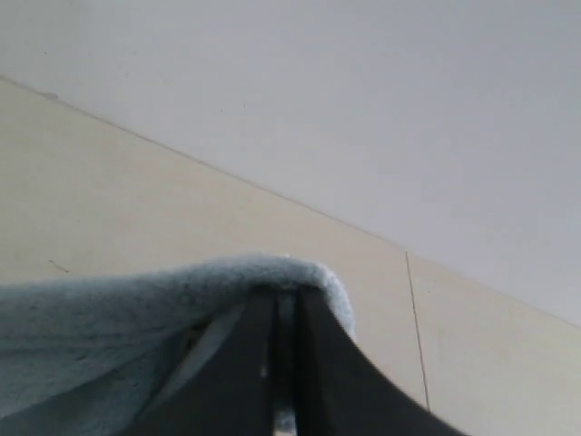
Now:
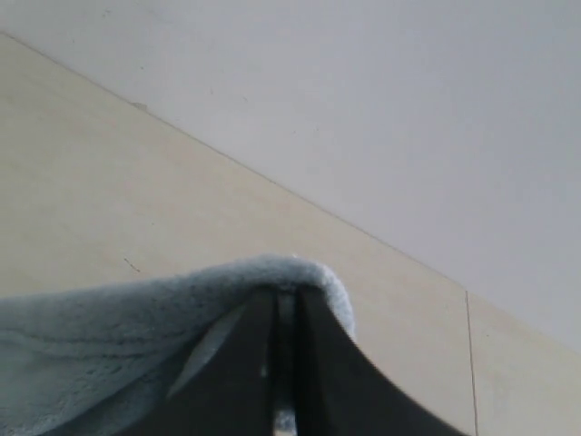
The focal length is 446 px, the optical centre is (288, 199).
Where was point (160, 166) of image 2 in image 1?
[80, 159]
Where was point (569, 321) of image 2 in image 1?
[501, 267]
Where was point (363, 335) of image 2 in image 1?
hidden
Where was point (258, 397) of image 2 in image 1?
on the gripper
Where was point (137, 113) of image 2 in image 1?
[48, 103]
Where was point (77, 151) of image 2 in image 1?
out of view
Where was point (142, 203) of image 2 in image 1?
[64, 200]
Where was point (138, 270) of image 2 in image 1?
[66, 271]
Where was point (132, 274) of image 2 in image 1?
[59, 277]
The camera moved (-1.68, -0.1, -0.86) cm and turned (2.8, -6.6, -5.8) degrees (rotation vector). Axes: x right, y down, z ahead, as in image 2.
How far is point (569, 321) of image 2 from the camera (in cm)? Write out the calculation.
In image 1: (501, 267)
Lens distortion: small
Without the rotation = (501, 267) rotated by (-2.8, 6.6, 5.8) degrees = (561, 320)
Parallax in x = 561 - 569 = -8 px, too small to triangulate
Depth ≈ 74.2 cm
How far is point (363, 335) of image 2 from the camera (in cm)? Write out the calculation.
In image 1: hidden, so can't triangulate
Depth ≈ 59.1 cm
